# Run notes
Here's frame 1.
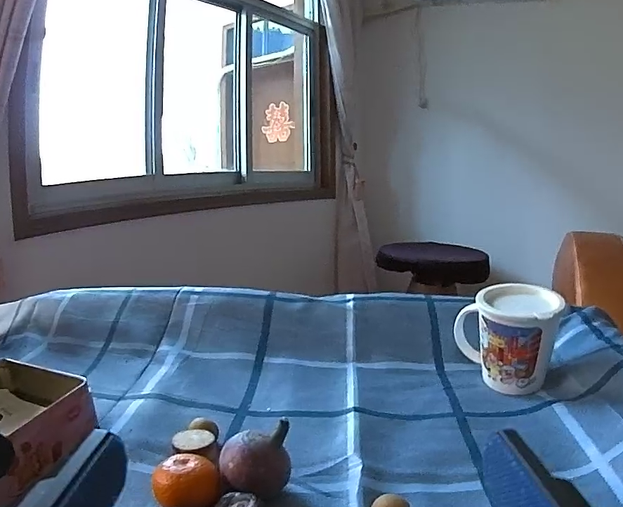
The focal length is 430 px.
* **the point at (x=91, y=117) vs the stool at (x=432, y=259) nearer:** the point at (x=91, y=117)
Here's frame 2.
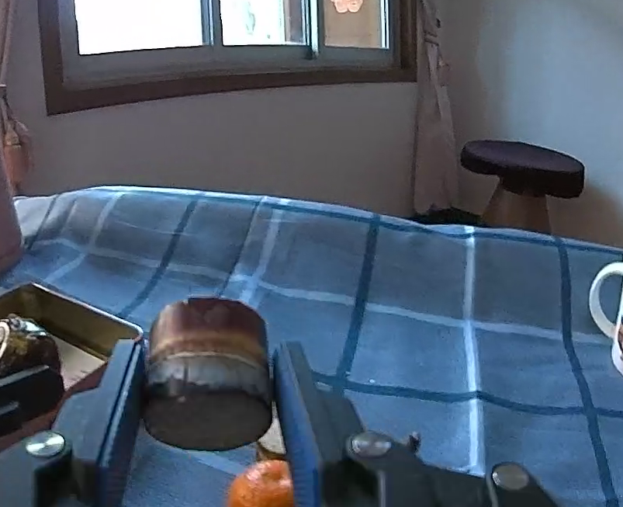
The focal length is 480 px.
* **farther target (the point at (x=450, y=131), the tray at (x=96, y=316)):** the point at (x=450, y=131)
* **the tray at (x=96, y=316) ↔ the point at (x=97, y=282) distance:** 0.5 feet
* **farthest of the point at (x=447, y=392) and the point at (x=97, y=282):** the point at (x=97, y=282)
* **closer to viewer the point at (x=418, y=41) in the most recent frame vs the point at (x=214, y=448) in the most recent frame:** the point at (x=214, y=448) in the most recent frame
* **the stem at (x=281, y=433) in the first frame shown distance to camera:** 0.9 feet
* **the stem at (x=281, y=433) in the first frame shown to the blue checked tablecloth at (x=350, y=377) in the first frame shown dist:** 0.6 feet
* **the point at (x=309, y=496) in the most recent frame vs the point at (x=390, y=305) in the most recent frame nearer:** the point at (x=309, y=496) in the most recent frame
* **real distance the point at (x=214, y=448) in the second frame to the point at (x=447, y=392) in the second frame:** 0.9 feet
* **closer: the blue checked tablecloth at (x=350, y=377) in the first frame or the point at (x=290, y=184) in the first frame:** the blue checked tablecloth at (x=350, y=377) in the first frame
